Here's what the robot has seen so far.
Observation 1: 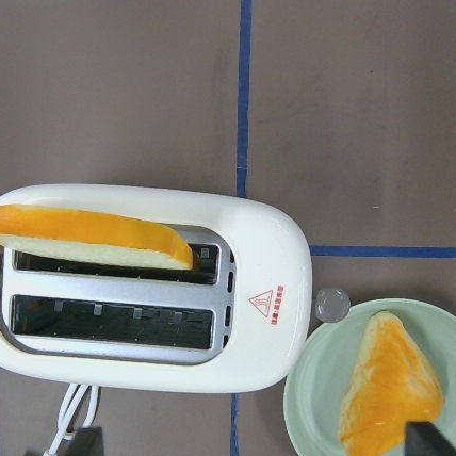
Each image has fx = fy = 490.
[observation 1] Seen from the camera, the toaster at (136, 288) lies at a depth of 31.3 centimetres.
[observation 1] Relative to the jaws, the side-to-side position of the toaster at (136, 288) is 6.2 centimetres left.
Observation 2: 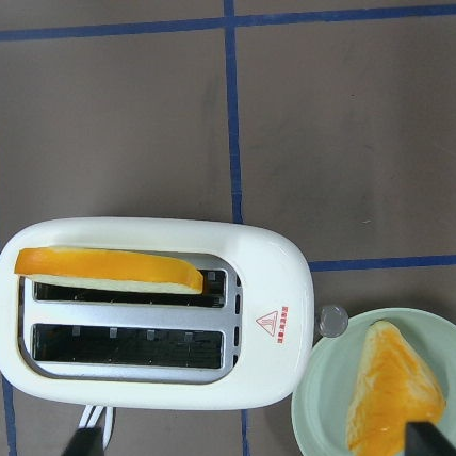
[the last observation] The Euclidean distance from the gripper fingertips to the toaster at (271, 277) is 17.7 centimetres.
